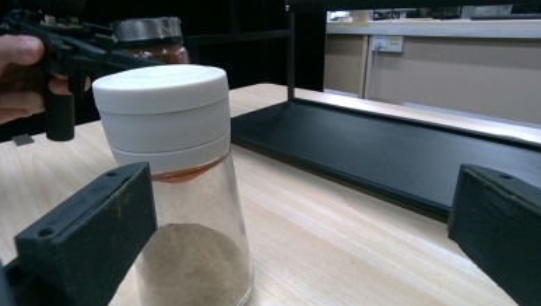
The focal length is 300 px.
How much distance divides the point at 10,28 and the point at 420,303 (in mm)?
367

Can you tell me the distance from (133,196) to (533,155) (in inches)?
16.59

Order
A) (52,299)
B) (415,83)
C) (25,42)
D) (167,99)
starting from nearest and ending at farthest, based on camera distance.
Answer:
(52,299)
(167,99)
(25,42)
(415,83)

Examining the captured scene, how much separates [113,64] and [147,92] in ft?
0.582

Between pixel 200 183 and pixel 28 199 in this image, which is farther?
pixel 28 199

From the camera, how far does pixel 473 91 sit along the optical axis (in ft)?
4.612

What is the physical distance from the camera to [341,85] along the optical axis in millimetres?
1907

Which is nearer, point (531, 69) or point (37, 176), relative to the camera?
point (37, 176)

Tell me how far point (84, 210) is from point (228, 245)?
0.296ft

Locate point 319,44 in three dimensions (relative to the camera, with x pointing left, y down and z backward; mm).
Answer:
(-236, -524, -1455)

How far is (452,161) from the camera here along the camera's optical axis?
1.074 feet

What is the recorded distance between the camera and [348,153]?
1.140 ft

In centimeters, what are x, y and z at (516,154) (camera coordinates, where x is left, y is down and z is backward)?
(-27.9, 0.2, -34.1)

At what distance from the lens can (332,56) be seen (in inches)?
74.50

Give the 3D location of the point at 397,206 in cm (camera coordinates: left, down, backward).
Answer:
(-11.0, 4.6, -26.1)

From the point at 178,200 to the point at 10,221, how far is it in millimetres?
220

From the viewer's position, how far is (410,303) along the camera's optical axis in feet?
0.565

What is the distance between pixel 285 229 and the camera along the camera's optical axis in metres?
0.233

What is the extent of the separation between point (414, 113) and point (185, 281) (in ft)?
1.536

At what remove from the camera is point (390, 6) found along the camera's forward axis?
0.387 meters

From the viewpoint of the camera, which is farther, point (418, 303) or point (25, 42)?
point (25, 42)

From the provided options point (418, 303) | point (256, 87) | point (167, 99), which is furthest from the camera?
point (256, 87)

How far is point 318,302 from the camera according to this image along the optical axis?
0.174 meters
